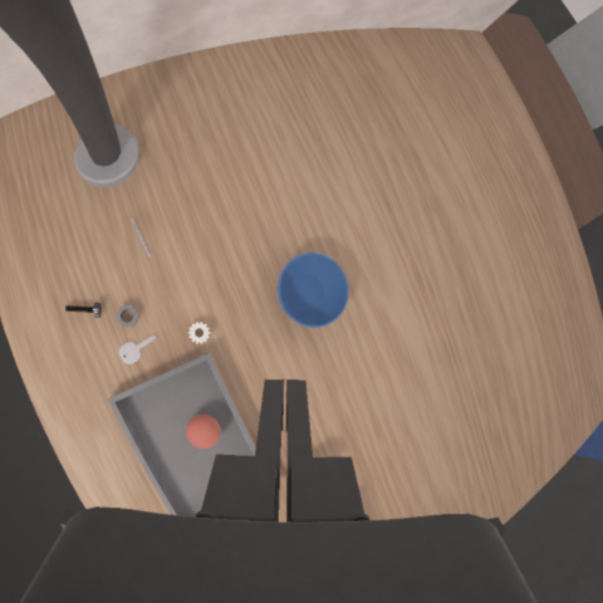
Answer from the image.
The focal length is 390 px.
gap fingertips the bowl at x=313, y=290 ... 371 millimeters
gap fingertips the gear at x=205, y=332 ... 326 millimeters
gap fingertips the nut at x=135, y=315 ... 345 millimeters
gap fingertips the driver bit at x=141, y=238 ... 381 millimeters
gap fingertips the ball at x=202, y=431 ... 308 millimeters
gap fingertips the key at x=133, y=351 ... 352 millimeters
